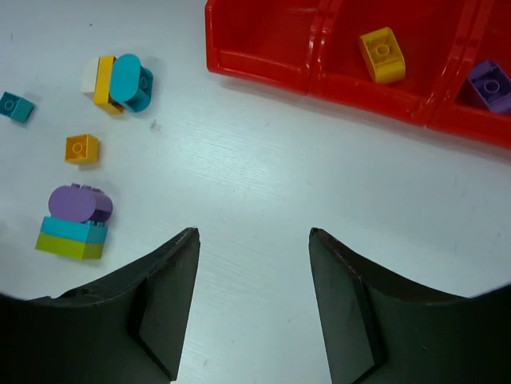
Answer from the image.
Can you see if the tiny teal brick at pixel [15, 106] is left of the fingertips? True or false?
True
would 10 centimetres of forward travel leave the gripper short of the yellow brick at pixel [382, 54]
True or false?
True
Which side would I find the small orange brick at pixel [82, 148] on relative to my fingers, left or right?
Left
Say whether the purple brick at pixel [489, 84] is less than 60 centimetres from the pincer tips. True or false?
True
